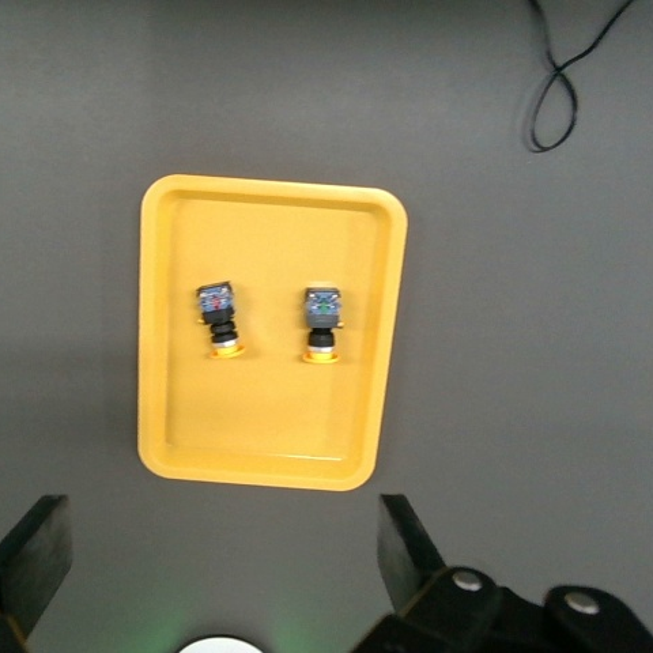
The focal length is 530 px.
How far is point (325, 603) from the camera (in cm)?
65.7
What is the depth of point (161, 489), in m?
0.626
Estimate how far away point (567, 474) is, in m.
0.606
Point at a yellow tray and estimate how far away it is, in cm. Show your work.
Pixel: (259, 418)
Endpoints: (254, 483), (276, 183)
Size in the image = √((276 − 254)² + (483 − 183)²) = 301 px
Actual size ≈ 32.9 cm
Depth = focal length × actual size / size in the image = 530 × 32.9 / 301 = 57.9 cm
